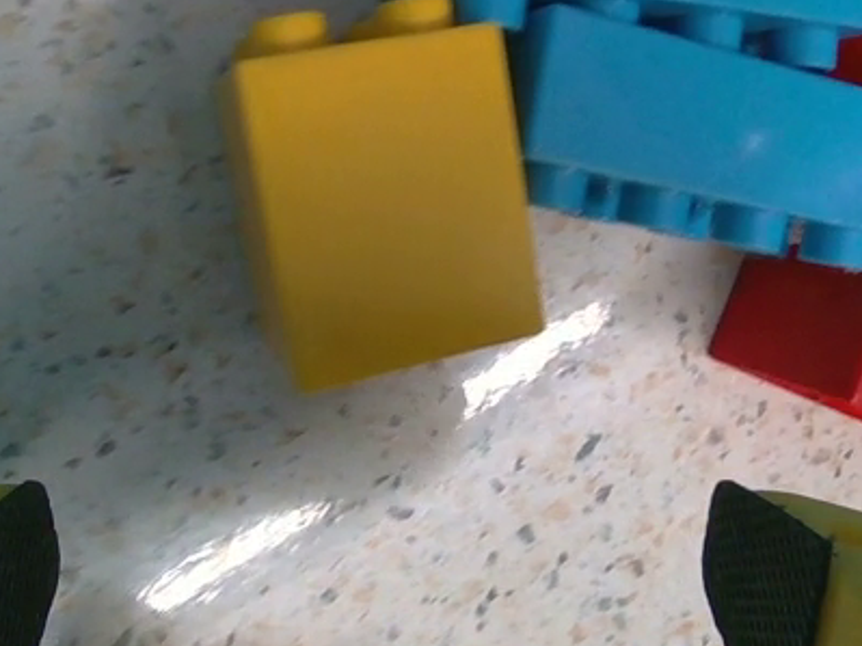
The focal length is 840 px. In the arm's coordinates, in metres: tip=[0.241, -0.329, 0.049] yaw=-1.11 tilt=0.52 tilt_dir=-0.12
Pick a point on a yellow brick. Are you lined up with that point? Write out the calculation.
Yellow brick: pixel (381, 204)
Spot straight below the gripper: (309, 435)
Offset right in the image ≈ 0.001 m
Offset up in the image ≈ 0.036 m
Image right, in the arm's axes = (cos(yaw), sin(yaw)) = (cos(-1.11), sin(-1.11)) = (0.445, -0.896)
Image up, in the arm's axes = (-sin(yaw), cos(yaw)) = (0.896, 0.445)
Move = offset right × image right + offset up × image up = 0.001 × (0.445, -0.896) + 0.036 × (0.896, 0.445) = (0.033, 0.015) m
Target = tip + move = (0.241, -0.329) + (0.033, 0.015) = (0.274, -0.314) m
Length of the move = √(0.033² + 0.015²) = 0.036 m
Lined up (within 0.02 m)? 0.036 ≥ 0.02, so no
